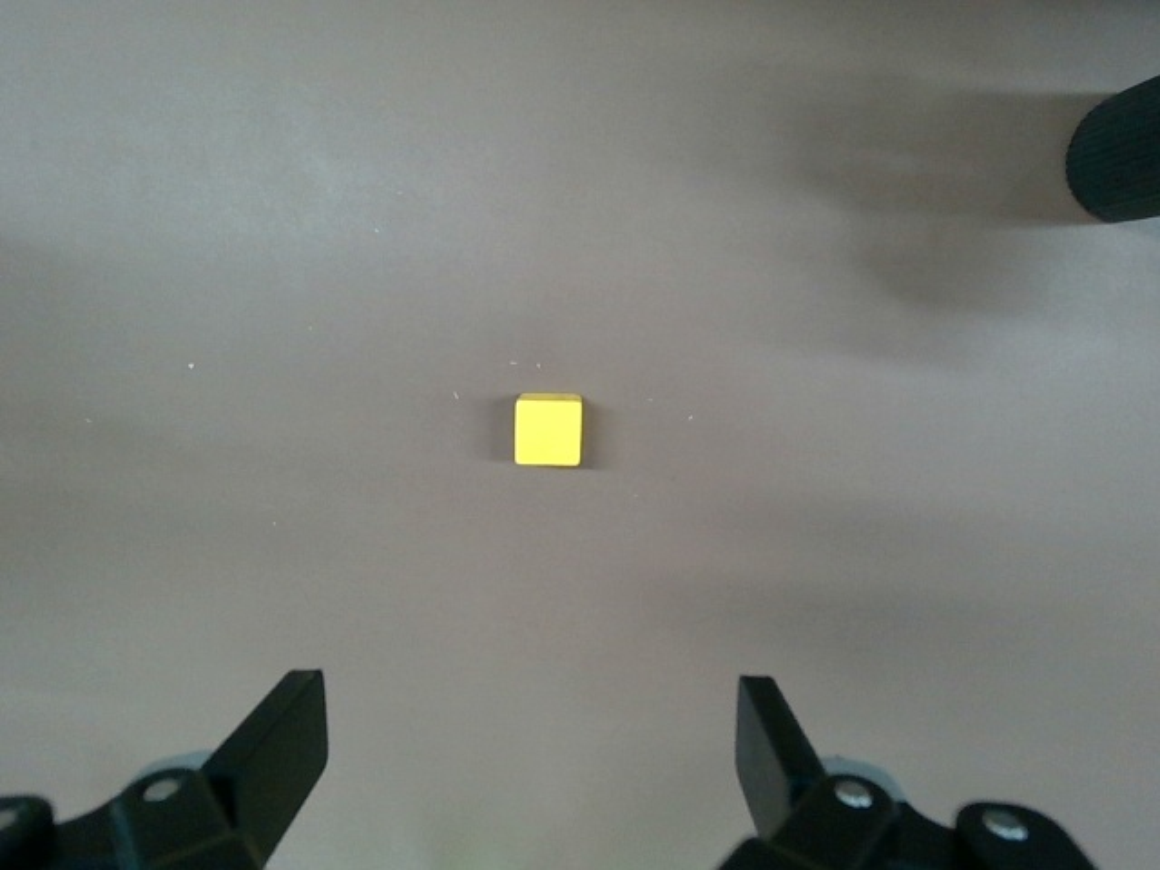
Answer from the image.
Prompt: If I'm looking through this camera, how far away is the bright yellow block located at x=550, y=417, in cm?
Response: 52.9cm, roughly.

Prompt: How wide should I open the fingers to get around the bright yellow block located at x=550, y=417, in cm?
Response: The bright yellow block located at x=550, y=417: about 4.9cm.

